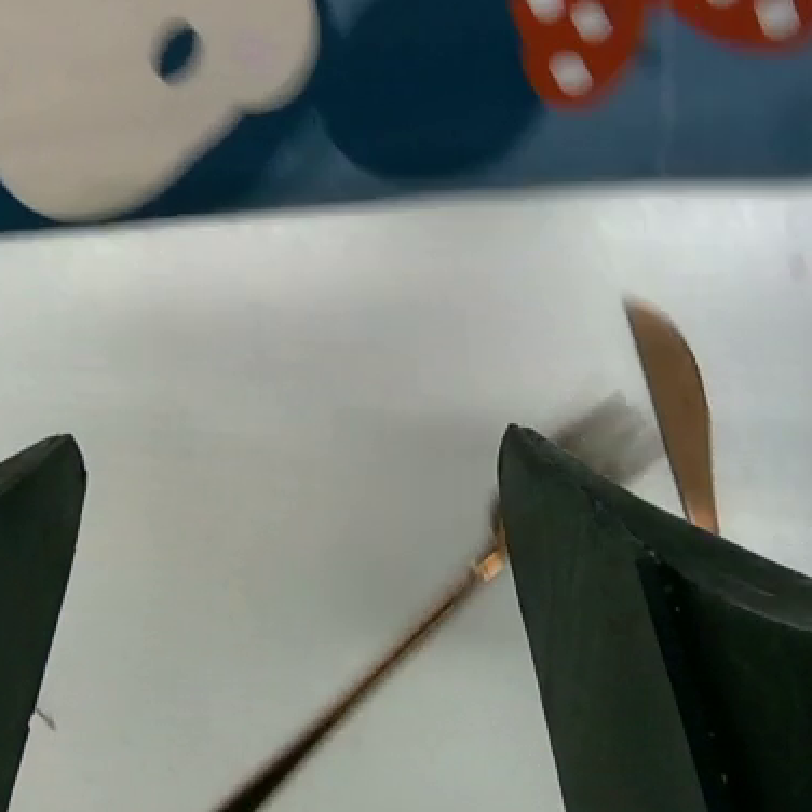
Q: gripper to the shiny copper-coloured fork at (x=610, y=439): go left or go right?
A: right
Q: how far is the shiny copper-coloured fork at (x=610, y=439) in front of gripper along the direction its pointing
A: 6.1 centimetres
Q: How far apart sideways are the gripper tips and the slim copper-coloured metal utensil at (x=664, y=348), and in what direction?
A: right by 10.7 centimetres
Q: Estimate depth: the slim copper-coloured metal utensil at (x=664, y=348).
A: 25.0 centimetres
